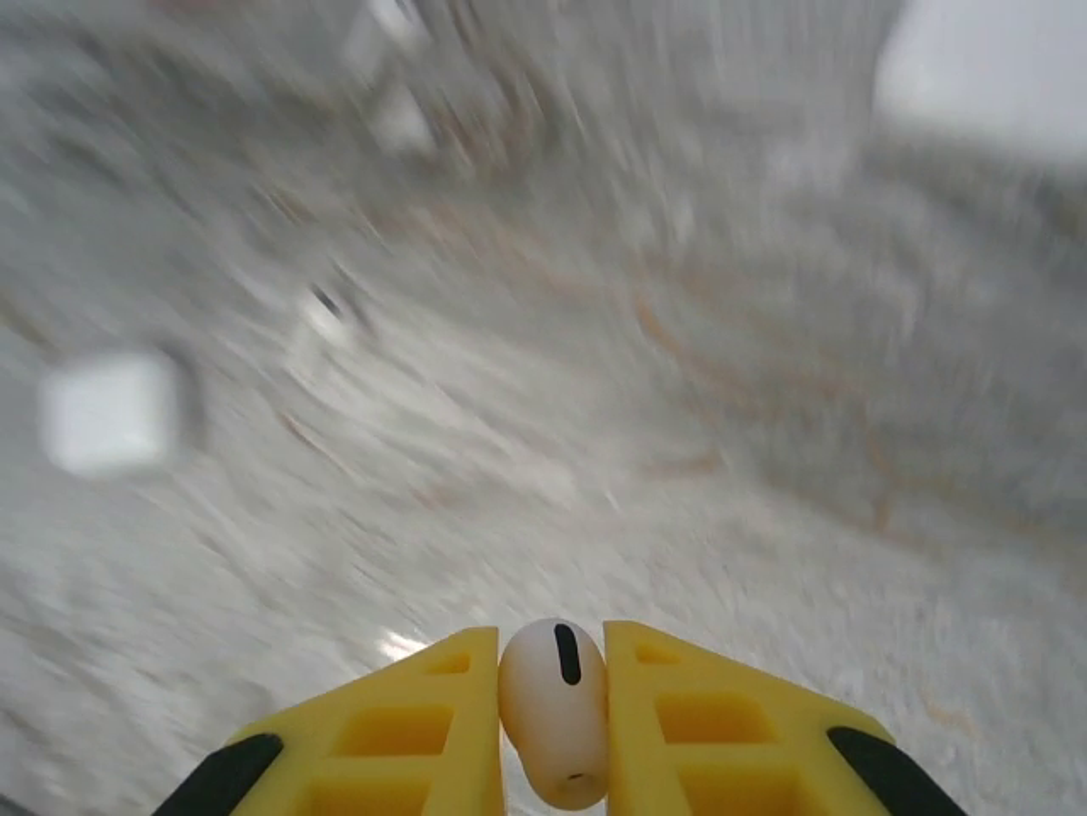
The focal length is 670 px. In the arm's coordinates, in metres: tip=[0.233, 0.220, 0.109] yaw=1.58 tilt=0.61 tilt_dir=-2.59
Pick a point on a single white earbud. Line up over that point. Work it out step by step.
Single white earbud: pixel (557, 704)
Spot straight below the gripper: (553, 660)
Offset right in the image ≈ 0.004 m
Offset up in the image ≈ -0.003 m
Image right, in the arm's axes = (cos(yaw), sin(yaw)) = (cos(1.58), sin(1.58)) = (-0.009, 1.000)
Image up, in the arm's axes = (-sin(yaw), cos(yaw)) = (-1.000, -0.009)
Move = offset right * image right + offset up * image up = 0.004 * (-0.009, 1.000) + (-0.003) * (-1.000, -0.009) = (0.003, 0.004) m
Target = tip + move = (0.233, 0.220) + (0.003, 0.004) = (0.236, 0.224) m
Length of the move = sqrt(0.003^2 + 0.004^2) = 0.005 m
Lined up before the move (within 0.02 m)? 0.005 < 0.02, so yes
